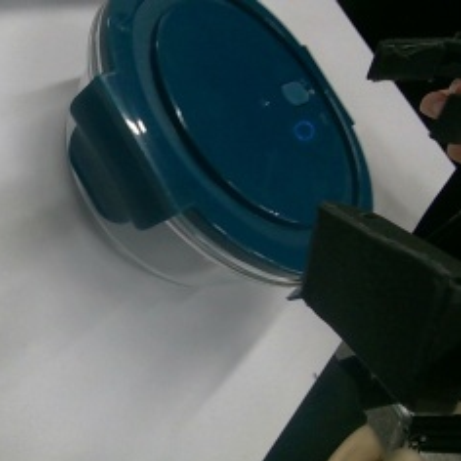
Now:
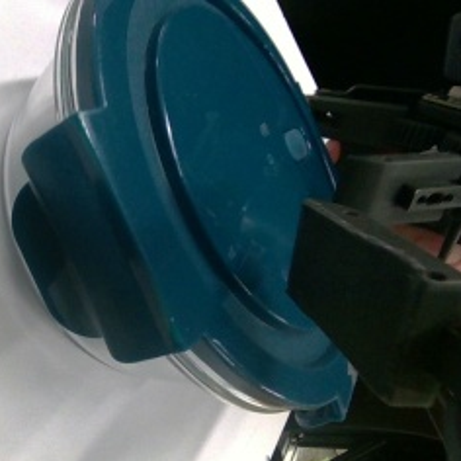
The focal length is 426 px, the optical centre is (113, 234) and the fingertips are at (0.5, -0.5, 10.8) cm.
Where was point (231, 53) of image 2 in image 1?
[227, 29]
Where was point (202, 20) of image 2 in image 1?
[200, 8]
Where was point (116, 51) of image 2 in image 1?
[124, 37]
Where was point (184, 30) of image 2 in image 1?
[183, 17]
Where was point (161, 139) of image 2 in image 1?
[161, 90]
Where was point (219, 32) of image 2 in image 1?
[218, 15]
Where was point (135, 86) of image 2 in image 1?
[140, 58]
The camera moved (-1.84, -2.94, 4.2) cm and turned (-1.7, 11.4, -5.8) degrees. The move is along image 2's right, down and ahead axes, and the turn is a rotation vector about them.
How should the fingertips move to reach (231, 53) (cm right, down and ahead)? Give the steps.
Match in image 1: (227, 29)
Lens distortion: small
Corrected for the turn = (227, 29) rotated by (1.7, -11.4, 5.8) degrees = (161, 29)
Shift in x = 161 - 231 = -70 px
Pixels from centre = 161 - 113 = 48 px
Depth = (focal length * move right - pixels from centre * move ahead) / shift = (426 * (-1.84) - 48 * 4.2) / (-70) = (-783.84 - 201.6) / (-70) = -985.44 / (-70) = 14.1 cm
Right of the camera = (x - centre x) * depth / focal length = (231 - 113) * 14.1 / 426 = 3.9 cm
Down from the camera = (y - centre y) * depth / focal length = (53 - 234) * 14.1 / 426 = -6.0 cm
Offset = (right, down, depth) - fingertips = (3.9, -6.0, 14.1) - (0.5, -0.5, 10.8) = (3.4, -5.5, 3.3) cm
Would closing now pinch that exact spot? no
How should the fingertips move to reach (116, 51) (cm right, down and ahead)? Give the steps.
Match in image 1: (124, 37)
Lens distortion: small
Corrected for the turn = (124, 37) rotated by (1.7, -11.4, 5.8) degrees = (59, 17)
Shift in x = 59 - 116 = -57 px
Pixels from centre = 59 - 113 = -54 px
Depth = (focal length * move right - pixels from centre * move ahead) / shift = (426 * (-1.84) - (-54) * 4.2) / (-57) = (-783.84 - (-226.8)) / (-57) = -557.04 / (-57) = 9.8 cm
Right of the camera = (x - centre x) * depth / focal length = (116 - 113) * 9.8 / 426 = 0.1 cm
Down from the camera = (y - centre y) * depth / focal length = (51 - 234) * 9.8 / 426 = -4.2 cm
Offset = (right, down, depth) - fingertips = (0.1, -4.2, 9.8) - (0.5, -0.5, 10.8) = (-0.4, -3.7, -1.0) cm
Would closing now pinch that exact spot? no
